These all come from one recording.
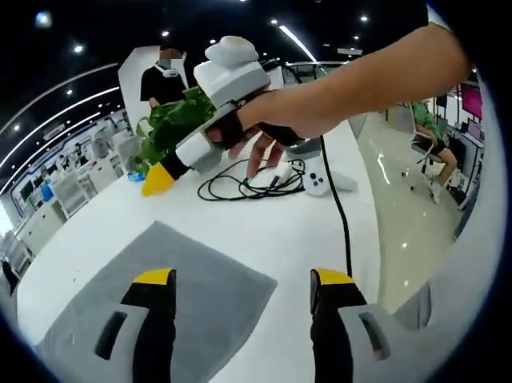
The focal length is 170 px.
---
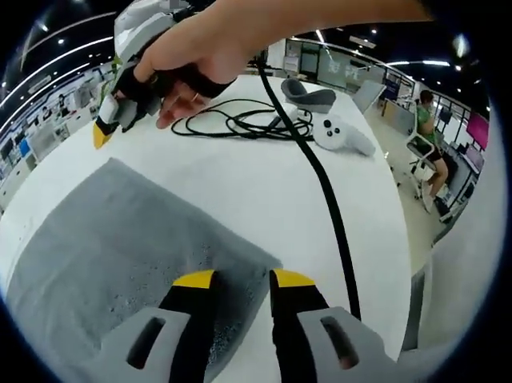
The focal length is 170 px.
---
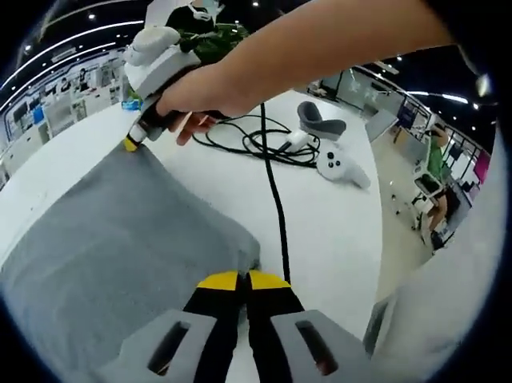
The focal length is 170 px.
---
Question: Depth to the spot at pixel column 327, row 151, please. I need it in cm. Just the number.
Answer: 31.7

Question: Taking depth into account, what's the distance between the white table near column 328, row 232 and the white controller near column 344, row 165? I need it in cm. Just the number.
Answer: 15.2

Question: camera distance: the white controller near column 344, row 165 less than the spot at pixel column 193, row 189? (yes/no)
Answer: No.

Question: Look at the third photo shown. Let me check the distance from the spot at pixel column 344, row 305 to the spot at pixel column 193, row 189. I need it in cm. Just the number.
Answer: 26.6

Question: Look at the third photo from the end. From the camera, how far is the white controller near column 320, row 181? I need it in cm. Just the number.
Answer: 36.6

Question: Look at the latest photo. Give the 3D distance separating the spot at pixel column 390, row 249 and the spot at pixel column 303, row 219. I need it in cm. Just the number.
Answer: 183.8

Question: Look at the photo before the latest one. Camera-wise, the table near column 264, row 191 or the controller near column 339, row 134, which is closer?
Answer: table

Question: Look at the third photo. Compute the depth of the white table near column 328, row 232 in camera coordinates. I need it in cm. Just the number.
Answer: 22.8

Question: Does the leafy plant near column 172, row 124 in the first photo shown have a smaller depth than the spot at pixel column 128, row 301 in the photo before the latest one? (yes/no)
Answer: No.

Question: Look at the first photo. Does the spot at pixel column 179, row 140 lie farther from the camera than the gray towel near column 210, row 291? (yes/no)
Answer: Yes.

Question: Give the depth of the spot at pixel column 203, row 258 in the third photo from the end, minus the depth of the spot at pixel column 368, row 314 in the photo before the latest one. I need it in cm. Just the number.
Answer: 19.2

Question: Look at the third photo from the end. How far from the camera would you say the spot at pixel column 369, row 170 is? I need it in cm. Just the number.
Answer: 206.2

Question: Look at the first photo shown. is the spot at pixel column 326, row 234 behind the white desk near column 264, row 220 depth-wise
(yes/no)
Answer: No.

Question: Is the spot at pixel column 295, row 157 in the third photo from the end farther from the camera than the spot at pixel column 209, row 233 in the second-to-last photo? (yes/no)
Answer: Yes.

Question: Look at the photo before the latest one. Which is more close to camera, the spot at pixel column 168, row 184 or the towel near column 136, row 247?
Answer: towel near column 136, row 247

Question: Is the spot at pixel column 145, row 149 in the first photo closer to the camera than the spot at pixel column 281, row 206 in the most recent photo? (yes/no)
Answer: No.

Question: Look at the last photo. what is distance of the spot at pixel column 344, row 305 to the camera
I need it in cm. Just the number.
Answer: 14.9

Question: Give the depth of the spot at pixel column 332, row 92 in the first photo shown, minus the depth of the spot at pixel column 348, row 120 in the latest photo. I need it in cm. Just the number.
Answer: -71.7

